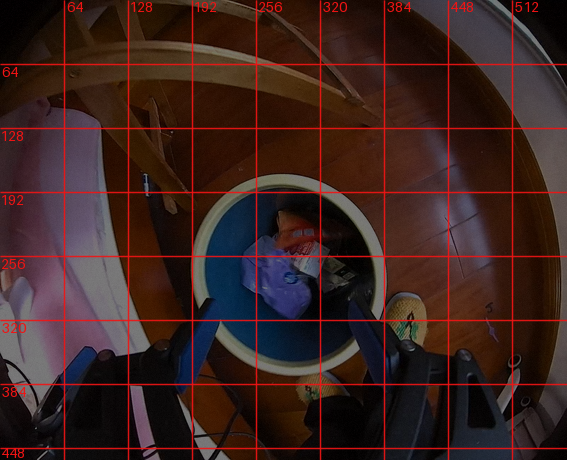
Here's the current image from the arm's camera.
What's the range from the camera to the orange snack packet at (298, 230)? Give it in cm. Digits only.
31.4
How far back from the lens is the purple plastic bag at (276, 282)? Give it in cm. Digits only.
33.1
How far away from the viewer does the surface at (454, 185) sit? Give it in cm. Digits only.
35.4
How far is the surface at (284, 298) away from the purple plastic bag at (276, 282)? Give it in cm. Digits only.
3.0
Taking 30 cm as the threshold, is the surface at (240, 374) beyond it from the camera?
Yes.
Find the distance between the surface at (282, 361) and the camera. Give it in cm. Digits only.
24.9
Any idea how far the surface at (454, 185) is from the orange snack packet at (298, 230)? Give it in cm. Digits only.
37.0
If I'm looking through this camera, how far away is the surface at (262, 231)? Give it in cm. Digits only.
37.6
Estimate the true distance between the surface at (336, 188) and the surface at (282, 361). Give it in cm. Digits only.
35.1
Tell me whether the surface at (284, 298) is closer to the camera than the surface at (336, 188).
Yes.
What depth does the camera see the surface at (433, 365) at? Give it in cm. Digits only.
6.1
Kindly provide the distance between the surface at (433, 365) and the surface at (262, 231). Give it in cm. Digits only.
33.8
